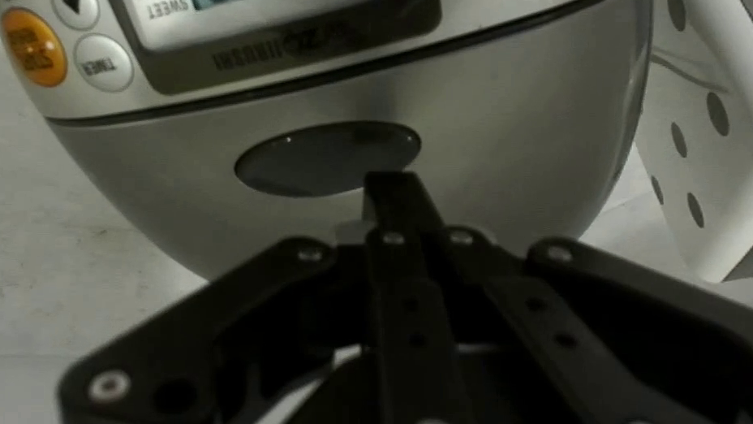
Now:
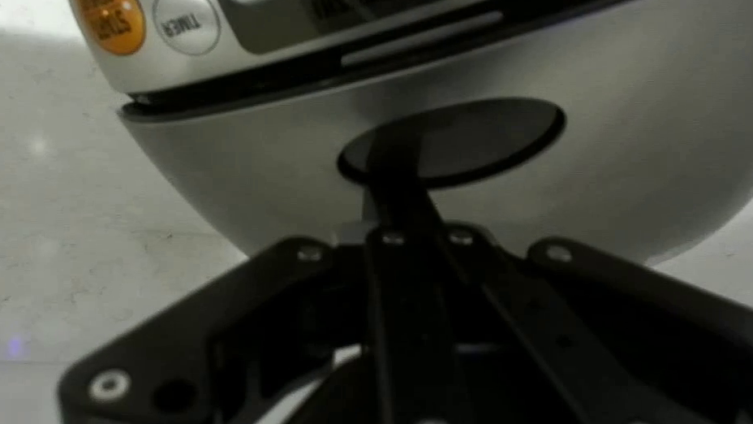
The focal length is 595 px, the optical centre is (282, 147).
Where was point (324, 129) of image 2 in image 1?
[225, 160]
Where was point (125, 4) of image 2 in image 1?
[48, 44]
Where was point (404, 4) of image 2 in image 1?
[290, 62]
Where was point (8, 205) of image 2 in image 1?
out of view
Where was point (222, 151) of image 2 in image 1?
[137, 174]
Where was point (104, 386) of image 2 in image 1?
on the gripper
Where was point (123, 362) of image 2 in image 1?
on the gripper
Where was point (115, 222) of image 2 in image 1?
[48, 217]
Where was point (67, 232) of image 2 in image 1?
out of view
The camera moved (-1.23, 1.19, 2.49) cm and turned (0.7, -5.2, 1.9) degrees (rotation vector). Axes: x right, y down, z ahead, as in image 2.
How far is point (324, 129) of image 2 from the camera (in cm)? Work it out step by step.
Match in image 1: (225, 160)
Lens distortion: small
Corrected for the turn = (225, 160) rotated by (-0.7, 5.2, -1.9) degrees = (280, 168)
Shift in x = 280 - 324 = -44 px
Pixels from centre = 280 - 282 = -2 px
Depth = (focal length · move right - pixels from centre · move ahead) / shift = (595 · (-1.23) - (-2) · 2.49) / (-44) = (-731.85 - (-4.98)) / (-44) = -726.87 / (-44) = 16.5 cm
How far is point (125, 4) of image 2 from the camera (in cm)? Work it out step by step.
Match in image 1: (48, 44)
Lens distortion: small
Corrected for the turn = (48, 44) rotated by (-0.7, 5.2, -1.9) degrees = (106, 61)
Shift in y = 61 - 4 = 57 px
Pixels from centre = 61 - 147 = -86 px
Depth = (focal length · move down - pixels from centre · move ahead) / shift = (595 · 1.19 - (-86) · 2.49) / 57 = (708.05 - (-214.14)) / 57 = 922.19 / 57 = 16.2 cm
